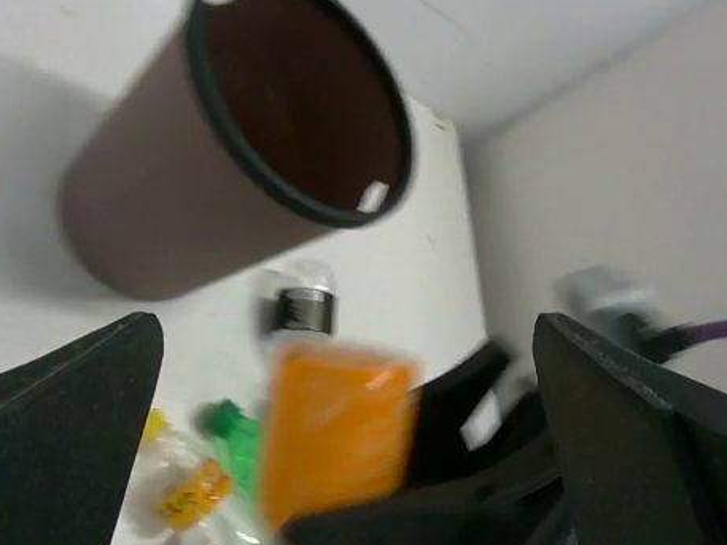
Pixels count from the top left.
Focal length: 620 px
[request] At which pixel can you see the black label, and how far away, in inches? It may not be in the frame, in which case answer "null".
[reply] [298, 302], 23.8 in
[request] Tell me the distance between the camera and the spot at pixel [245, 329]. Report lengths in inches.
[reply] Looks like 24.0 in.
